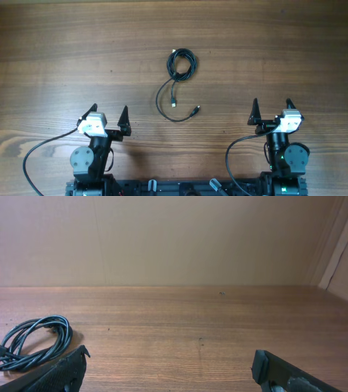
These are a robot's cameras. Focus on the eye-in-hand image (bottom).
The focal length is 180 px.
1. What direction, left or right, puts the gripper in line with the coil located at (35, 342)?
left
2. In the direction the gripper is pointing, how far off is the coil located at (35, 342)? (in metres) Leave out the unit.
0.219
